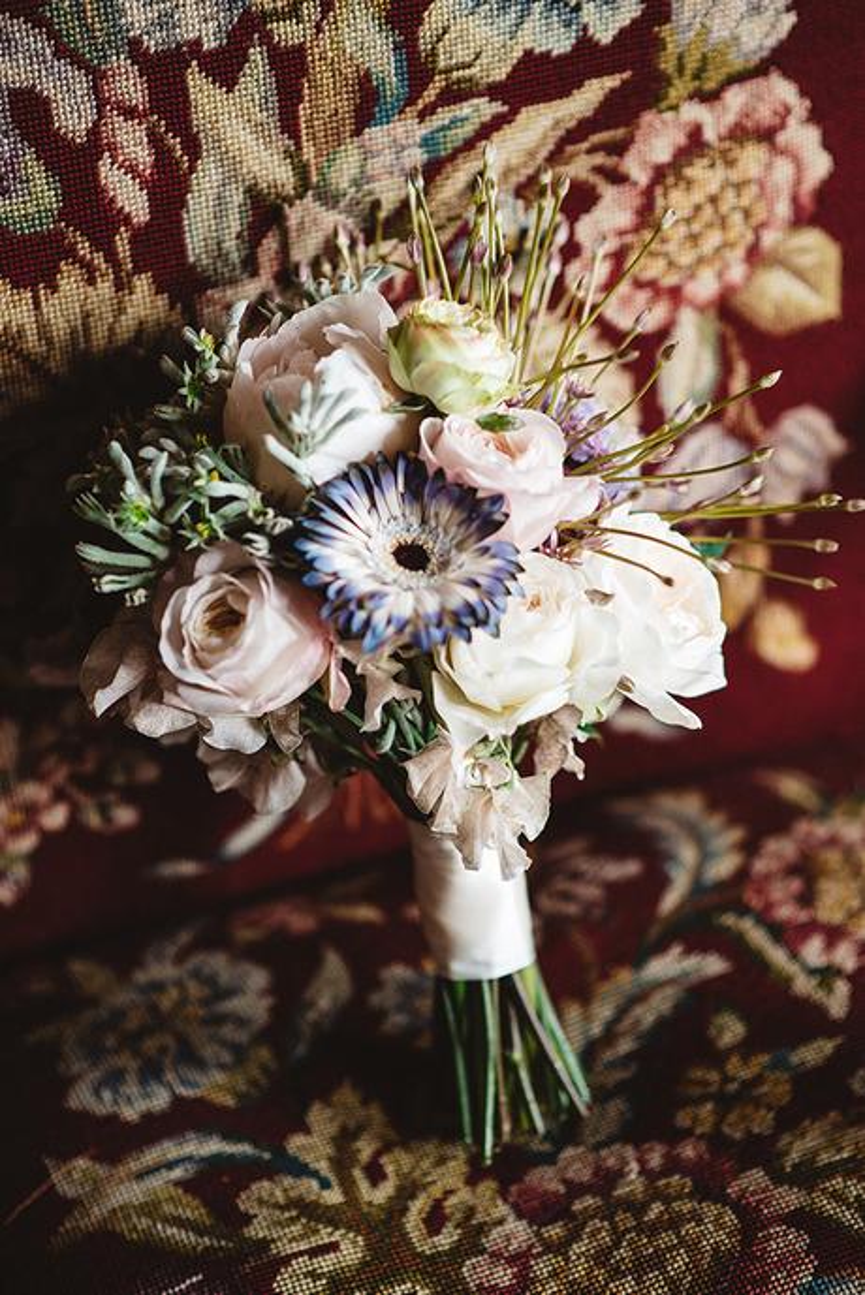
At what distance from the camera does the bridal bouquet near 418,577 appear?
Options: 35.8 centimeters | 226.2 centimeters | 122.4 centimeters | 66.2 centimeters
66.2 centimeters
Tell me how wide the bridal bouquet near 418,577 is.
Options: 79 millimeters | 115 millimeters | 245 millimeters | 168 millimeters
245 millimeters
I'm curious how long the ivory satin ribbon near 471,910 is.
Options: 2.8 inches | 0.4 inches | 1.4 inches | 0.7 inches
2.8 inches
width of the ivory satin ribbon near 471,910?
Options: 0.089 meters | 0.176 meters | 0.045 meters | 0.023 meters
0.045 meters
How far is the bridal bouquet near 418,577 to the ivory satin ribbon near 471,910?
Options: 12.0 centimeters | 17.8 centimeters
17.8 centimeters
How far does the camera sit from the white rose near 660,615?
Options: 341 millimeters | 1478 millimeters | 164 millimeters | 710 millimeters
710 millimeters
